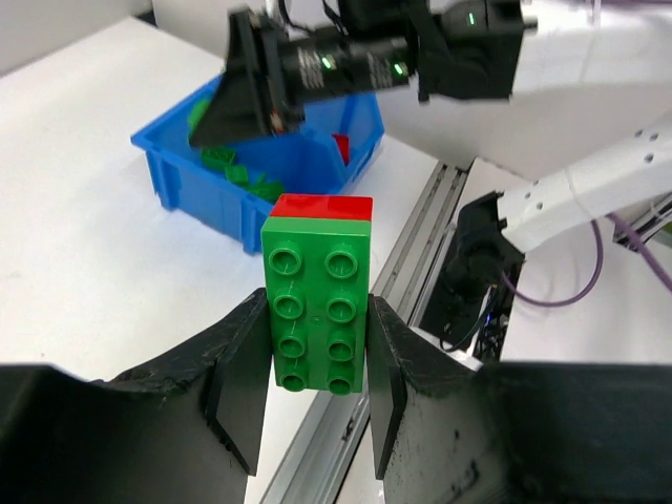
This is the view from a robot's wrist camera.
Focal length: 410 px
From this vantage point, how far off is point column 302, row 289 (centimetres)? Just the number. 12.6
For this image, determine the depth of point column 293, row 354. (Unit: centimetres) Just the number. 13.6
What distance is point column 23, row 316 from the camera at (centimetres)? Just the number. 45.8
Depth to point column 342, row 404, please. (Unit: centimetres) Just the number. 47.7
